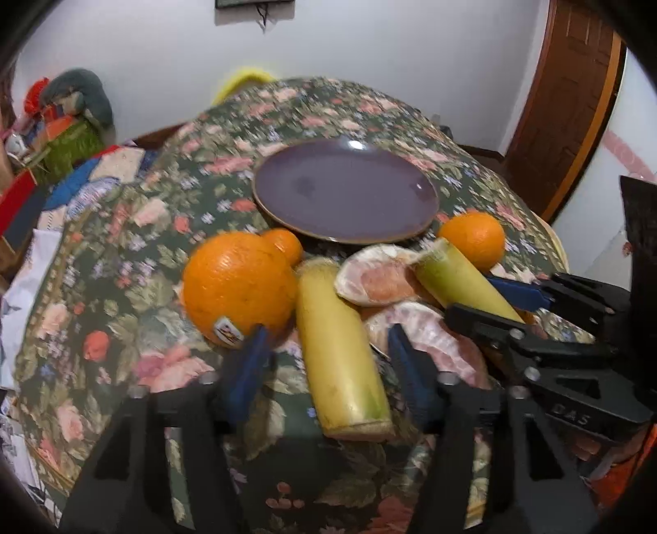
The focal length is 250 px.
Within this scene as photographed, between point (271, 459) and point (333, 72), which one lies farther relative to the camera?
point (333, 72)

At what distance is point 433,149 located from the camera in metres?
0.390

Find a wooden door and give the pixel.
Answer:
(571, 103)

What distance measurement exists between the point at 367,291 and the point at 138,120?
1.652 metres

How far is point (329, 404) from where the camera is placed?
10.3cm

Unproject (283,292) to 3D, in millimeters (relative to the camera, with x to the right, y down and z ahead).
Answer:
(-25, 15, 133)

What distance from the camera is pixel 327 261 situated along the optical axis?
16.0 cm

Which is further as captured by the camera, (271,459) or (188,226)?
(188,226)

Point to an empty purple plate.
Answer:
(345,193)

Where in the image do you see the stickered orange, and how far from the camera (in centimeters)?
[238, 288], 11.6 centimeters

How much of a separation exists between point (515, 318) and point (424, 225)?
113 millimetres

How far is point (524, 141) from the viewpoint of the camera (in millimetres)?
1447

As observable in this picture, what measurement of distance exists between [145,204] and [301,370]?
22.9 centimetres

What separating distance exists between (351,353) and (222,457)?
0.275 ft

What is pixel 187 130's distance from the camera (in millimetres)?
477

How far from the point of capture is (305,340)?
0.130 meters

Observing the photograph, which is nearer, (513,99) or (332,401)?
(332,401)

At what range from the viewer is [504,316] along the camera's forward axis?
0.406 feet

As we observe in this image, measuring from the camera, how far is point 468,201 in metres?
0.280

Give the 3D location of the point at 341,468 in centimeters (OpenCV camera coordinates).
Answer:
(0.6, 10.1, 9.6)
